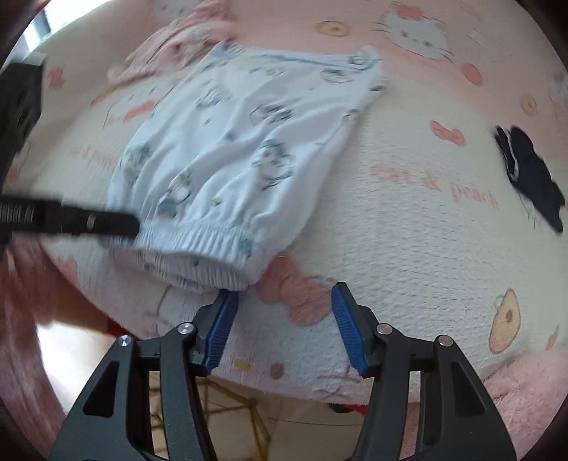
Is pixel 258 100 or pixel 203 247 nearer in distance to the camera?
pixel 203 247

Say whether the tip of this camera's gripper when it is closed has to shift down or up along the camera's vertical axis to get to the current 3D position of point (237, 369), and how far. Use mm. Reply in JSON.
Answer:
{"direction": "down", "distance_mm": 37}

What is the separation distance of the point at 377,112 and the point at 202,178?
15.5 centimetres

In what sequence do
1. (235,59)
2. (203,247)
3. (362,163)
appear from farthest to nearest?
(235,59), (362,163), (203,247)

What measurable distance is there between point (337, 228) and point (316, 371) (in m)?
0.080

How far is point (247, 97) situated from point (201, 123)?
1.78 inches

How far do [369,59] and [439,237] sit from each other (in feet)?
0.817

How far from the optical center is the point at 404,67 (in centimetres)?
20.4

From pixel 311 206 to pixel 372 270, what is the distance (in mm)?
50

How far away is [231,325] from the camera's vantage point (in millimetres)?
95

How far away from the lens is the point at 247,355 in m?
0.104

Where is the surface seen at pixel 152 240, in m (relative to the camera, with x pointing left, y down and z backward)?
(0.071, 0.003, -0.103)

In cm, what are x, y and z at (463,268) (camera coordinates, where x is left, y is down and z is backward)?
(-11.7, 2.1, -10.5)

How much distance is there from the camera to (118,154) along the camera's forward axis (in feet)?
0.500

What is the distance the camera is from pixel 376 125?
0.495 ft

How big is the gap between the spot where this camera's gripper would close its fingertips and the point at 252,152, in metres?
0.091

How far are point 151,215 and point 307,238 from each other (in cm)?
9.3

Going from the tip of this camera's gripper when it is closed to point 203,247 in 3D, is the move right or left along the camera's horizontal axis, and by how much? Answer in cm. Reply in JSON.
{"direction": "left", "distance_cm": 3.8}

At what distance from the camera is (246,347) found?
0.106 meters

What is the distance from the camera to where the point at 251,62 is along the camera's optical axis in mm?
195

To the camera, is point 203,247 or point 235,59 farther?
point 235,59

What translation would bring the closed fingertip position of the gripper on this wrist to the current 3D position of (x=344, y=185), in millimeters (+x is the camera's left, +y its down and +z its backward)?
(-37, -68, -1)

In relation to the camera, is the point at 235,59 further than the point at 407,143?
Yes

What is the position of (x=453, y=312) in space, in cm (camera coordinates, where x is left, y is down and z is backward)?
(-10.4, 4.7, -9.7)

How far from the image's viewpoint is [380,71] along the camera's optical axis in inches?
7.32

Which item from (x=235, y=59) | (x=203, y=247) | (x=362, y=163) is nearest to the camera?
(x=203, y=247)

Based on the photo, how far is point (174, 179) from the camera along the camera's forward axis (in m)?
0.118
